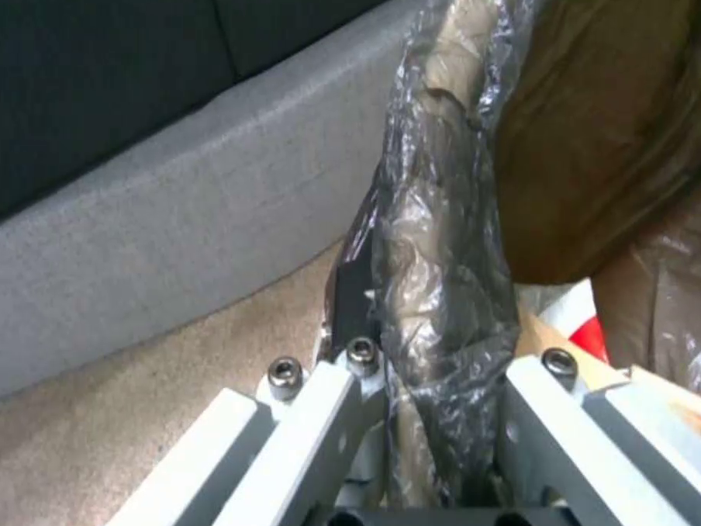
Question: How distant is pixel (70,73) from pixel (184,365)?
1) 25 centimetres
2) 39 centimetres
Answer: 1

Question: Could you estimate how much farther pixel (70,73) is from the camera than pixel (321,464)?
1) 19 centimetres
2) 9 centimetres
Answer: 1

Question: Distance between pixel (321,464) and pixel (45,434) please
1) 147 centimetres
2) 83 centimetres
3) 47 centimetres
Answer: 3

